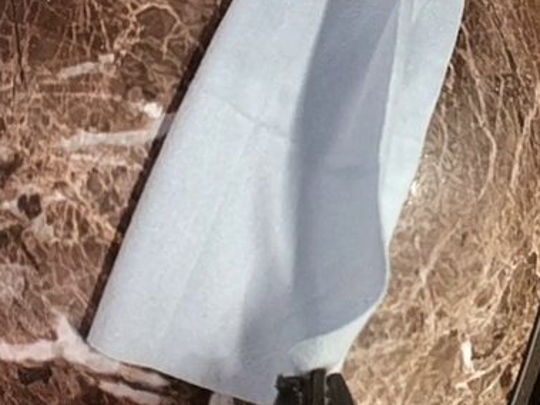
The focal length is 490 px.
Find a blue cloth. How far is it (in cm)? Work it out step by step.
Position in the image: (288, 149)
Opposite edges: (182, 100), (407, 192)
Size in the image = sqrt((407 - 182)**2 + (192 - 100)**2) = 243 px
True size ~ 6.3 cm
Depth = focal length * true size / size in the image = 490 * 6.3 / 243 = 12.7 cm
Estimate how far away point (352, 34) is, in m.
0.123
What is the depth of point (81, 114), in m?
0.104
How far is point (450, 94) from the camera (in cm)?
14.0
